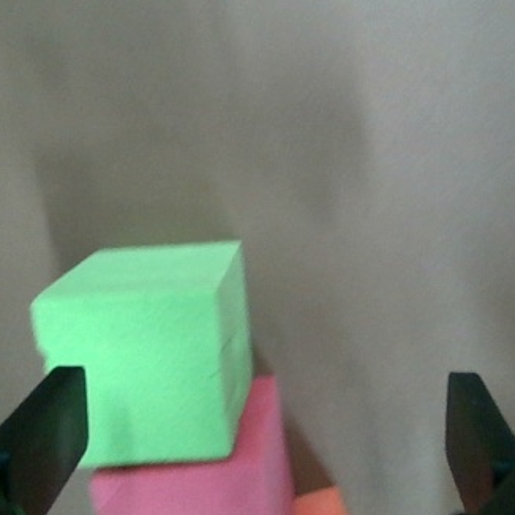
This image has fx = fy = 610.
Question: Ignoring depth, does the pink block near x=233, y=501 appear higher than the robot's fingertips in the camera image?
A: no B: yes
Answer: A

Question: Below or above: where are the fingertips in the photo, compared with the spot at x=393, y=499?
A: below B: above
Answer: B

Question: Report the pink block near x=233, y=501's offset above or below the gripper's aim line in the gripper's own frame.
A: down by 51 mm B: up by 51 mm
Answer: A

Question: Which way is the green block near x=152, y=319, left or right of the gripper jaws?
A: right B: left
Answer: B

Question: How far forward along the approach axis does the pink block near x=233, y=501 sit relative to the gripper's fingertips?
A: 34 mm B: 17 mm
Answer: A

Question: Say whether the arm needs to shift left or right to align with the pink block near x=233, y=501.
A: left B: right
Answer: A

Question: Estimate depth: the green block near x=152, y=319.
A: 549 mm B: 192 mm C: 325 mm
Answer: B

